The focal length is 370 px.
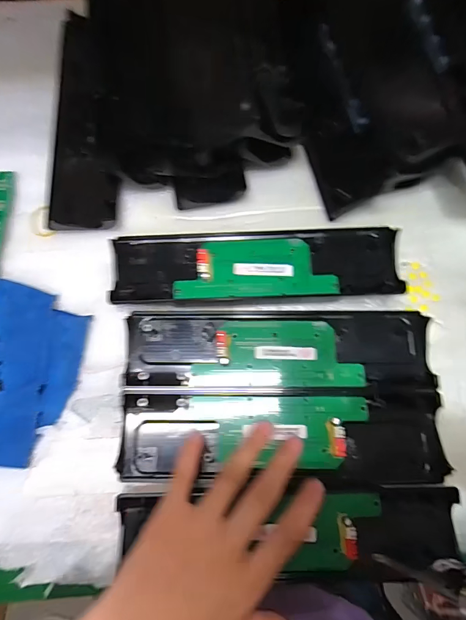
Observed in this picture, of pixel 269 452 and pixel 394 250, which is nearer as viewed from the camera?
pixel 269 452

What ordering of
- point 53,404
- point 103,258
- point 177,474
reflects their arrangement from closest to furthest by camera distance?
point 177,474 → point 53,404 → point 103,258

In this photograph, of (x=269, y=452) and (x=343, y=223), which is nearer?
(x=269, y=452)

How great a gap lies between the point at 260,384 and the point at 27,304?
212 mm

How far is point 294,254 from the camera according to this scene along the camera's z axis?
332 millimetres

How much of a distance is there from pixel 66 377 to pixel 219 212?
20.1cm

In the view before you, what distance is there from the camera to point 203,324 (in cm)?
32.3

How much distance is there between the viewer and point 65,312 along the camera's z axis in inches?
12.62

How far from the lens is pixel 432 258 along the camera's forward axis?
342 mm

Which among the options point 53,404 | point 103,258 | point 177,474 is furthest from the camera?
point 103,258

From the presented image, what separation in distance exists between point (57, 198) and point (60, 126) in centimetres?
8.0

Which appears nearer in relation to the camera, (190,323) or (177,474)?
(177,474)

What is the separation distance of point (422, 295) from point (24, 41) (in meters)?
0.482

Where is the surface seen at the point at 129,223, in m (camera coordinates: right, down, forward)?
(-0.095, -0.079, 0.341)

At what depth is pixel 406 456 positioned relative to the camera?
291 millimetres

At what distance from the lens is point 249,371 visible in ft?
0.995

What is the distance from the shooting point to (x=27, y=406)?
0.954 ft

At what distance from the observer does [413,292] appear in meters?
0.334

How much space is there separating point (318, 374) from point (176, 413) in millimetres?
120

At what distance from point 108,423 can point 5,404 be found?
0.281 ft

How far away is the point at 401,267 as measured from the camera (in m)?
0.336

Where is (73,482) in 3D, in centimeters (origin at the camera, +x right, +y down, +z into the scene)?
(-12.6, 13.7, 28.4)

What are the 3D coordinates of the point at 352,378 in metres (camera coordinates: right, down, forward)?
(0.096, 0.056, 0.302)
